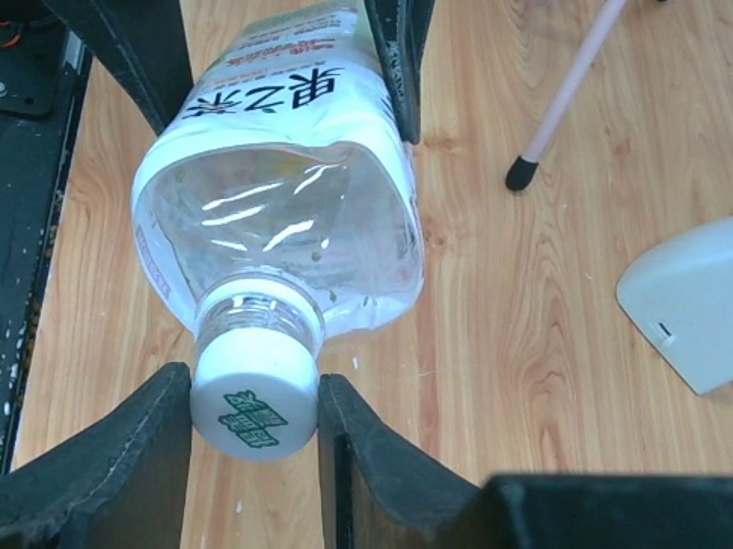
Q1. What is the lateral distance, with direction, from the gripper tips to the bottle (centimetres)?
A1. 0.4cm right

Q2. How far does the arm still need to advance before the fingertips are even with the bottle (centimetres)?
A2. 5.5cm

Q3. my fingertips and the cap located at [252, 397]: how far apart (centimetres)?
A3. 1.0cm

